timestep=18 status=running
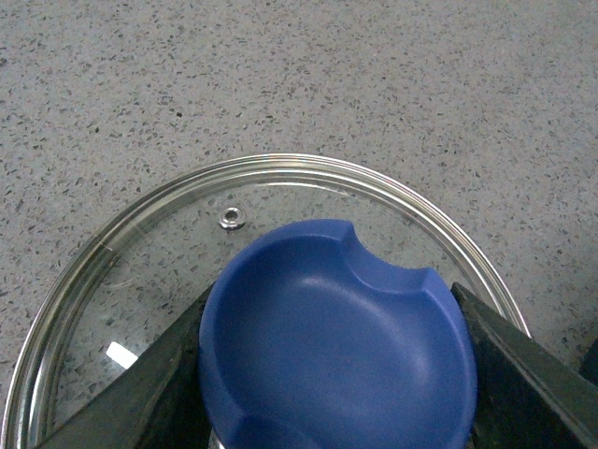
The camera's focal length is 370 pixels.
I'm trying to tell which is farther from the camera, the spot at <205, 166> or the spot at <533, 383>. the spot at <205, 166>
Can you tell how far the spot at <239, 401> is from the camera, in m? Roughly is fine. 0.07m
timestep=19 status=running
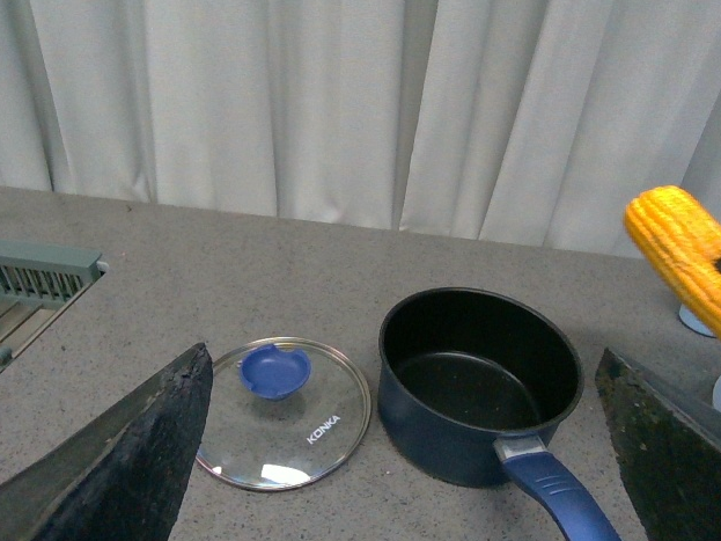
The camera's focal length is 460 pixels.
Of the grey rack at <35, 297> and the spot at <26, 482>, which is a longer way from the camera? the grey rack at <35, 297>
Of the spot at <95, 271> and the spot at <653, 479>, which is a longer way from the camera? the spot at <95, 271>
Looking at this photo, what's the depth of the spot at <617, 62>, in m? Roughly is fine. 0.58m
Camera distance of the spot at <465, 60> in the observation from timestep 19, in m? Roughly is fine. 0.57m
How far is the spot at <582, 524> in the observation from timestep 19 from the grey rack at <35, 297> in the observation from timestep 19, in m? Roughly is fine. 0.71m
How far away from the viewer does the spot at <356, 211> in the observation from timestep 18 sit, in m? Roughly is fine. 0.16m
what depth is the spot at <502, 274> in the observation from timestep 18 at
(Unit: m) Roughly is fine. 0.16m
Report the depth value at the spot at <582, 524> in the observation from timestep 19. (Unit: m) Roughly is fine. 0.26m
